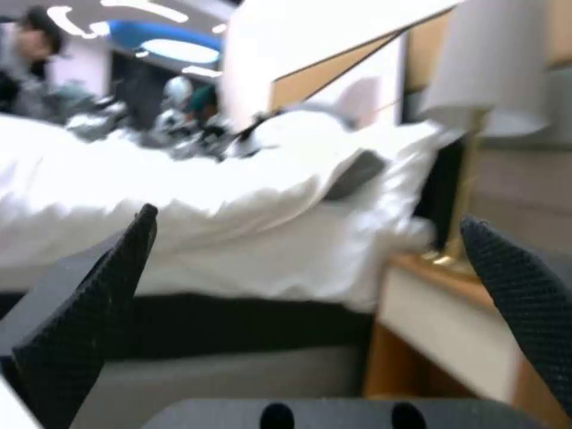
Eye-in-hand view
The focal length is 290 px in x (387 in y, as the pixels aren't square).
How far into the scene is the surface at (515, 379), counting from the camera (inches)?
22.6
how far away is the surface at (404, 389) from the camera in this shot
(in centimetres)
97.8
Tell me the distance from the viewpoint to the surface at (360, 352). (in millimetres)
974
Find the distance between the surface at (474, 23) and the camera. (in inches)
28.6
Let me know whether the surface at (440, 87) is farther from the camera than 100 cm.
No
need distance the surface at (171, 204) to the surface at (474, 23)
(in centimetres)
79.9
